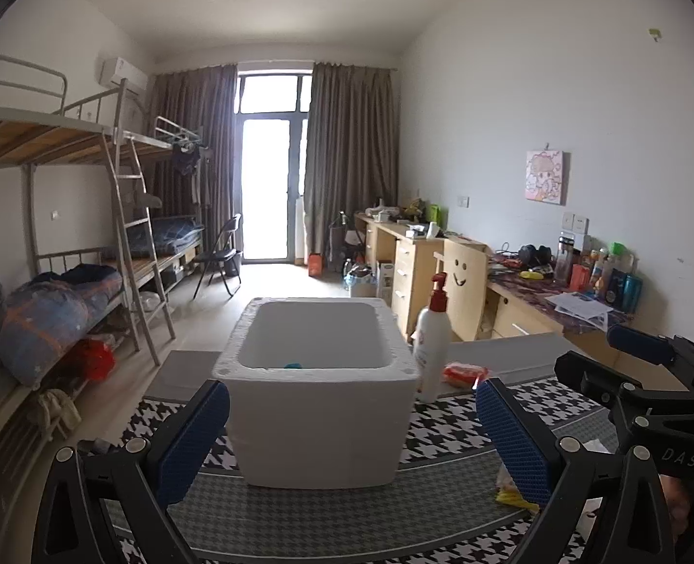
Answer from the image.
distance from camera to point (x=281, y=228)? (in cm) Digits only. 386.7
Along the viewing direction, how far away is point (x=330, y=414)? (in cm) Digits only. 23.2
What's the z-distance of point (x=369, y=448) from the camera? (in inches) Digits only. 9.9
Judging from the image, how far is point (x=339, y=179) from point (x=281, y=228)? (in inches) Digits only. 39.0
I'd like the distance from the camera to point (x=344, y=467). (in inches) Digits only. 10.2
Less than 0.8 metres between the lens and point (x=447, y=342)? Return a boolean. True
